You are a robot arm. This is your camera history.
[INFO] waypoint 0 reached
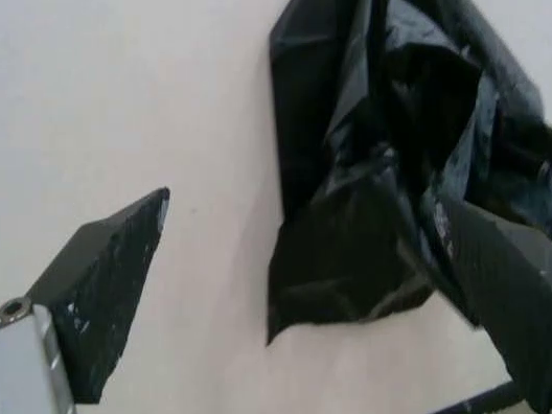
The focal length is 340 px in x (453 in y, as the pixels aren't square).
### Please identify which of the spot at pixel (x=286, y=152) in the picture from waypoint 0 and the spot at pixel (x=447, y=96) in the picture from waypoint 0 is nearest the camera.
the spot at pixel (x=447, y=96) in the picture from waypoint 0

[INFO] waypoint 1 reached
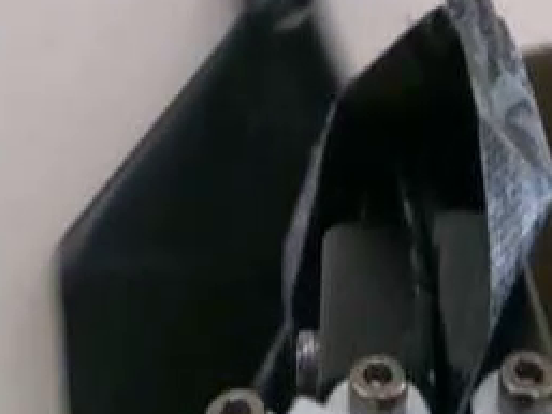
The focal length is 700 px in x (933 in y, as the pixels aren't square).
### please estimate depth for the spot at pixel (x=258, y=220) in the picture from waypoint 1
44.9cm

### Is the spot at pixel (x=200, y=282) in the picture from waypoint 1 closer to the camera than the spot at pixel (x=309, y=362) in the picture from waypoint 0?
yes

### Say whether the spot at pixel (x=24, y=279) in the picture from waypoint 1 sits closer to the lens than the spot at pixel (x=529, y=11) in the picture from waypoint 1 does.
yes

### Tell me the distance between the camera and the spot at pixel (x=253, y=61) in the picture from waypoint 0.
41.9cm

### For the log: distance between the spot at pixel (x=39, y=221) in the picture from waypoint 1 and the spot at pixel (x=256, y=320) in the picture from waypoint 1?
14.2cm

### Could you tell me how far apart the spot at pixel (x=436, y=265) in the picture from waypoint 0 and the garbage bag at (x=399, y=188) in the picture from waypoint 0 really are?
6.9cm

